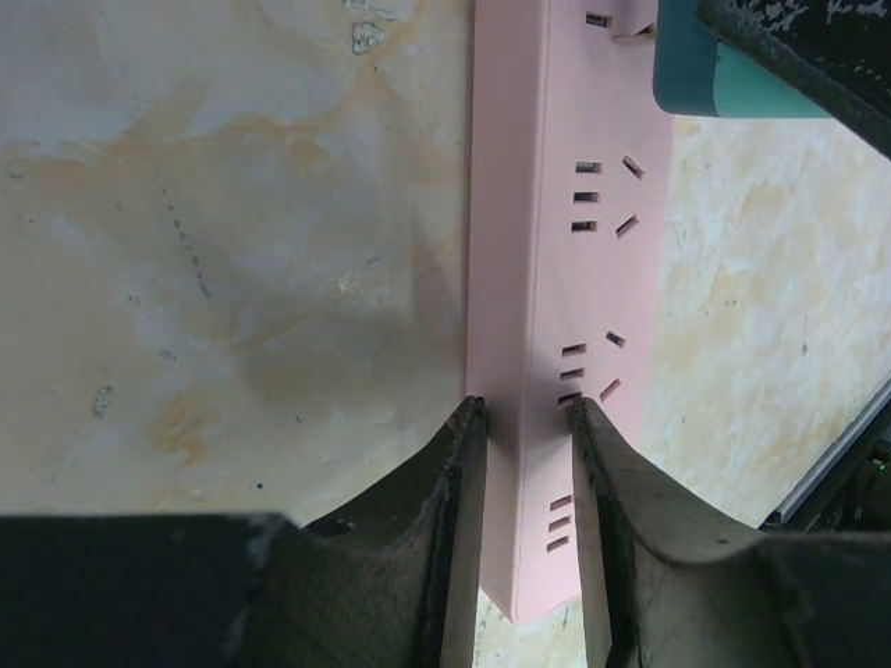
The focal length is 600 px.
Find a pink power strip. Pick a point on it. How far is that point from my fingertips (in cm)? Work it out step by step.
Where the fingertips would meet: pixel (529, 412), depth ≈ 14.9 cm
Pink power strip: pixel (570, 132), depth ≈ 12.3 cm
Ahead = object depth − fingertip depth = 12.3 − 14.9 = -2.6 cm
Right of the fingertips ≈ 0.8 cm
Down from the fingertips ≈ -6.0 cm
Total distance = √(ahead² + right² + down²) = √((-2.6)² + 0.8² + (-6.0)²) = 6.6 cm
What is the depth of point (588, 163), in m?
0.13
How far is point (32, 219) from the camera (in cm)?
9.6
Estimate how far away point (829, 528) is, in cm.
34.6
